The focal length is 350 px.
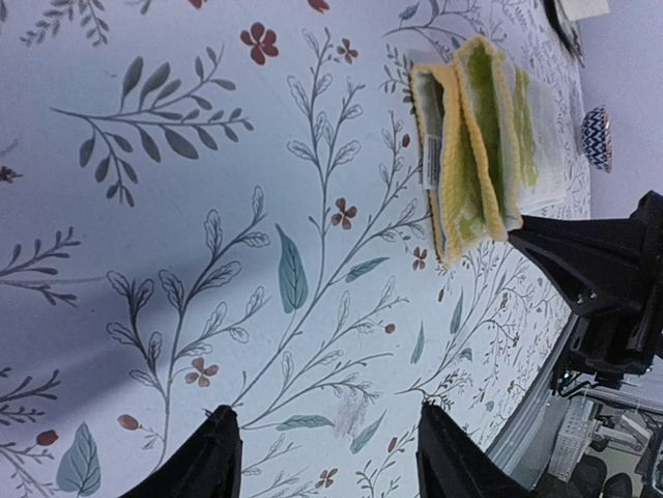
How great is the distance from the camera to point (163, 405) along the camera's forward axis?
0.107 metres

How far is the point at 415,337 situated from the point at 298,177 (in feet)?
0.390

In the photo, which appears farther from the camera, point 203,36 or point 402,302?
point 402,302

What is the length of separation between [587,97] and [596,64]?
73 millimetres

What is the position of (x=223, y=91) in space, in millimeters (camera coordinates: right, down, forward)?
(-37, -53, 112)

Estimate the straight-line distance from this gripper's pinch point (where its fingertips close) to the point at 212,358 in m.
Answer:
0.050

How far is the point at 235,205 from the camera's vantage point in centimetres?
12.0

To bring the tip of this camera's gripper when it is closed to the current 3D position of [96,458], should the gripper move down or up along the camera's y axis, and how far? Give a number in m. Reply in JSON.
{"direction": "down", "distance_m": 0.023}

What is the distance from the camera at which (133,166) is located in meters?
0.096

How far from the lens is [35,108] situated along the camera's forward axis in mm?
73

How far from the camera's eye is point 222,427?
79mm

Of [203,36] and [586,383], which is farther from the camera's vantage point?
[586,383]

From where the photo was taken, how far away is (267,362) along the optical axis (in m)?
0.134

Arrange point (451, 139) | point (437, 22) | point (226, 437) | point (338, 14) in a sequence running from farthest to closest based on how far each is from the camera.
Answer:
point (437, 22), point (451, 139), point (338, 14), point (226, 437)

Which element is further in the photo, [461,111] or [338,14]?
[461,111]

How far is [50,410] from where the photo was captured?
80 mm

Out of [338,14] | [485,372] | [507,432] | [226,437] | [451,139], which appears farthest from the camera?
[507,432]

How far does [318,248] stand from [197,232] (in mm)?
52

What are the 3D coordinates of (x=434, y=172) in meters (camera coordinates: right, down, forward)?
(0.060, -0.040, 0.190)

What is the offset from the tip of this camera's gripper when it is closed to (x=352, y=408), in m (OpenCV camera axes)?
(0.012, 0.033, 0.075)

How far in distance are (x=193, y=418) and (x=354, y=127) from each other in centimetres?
13.8

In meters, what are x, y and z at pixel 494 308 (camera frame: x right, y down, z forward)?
(0.140, 0.055, 0.272)

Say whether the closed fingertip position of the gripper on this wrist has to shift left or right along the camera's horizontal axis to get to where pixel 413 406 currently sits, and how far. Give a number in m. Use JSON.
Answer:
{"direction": "right", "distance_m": 0.055}

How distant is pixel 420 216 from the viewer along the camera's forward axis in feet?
0.618

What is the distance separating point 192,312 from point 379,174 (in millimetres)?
104

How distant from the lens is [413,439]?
0.213 metres

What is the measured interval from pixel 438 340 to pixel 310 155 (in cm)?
14.7
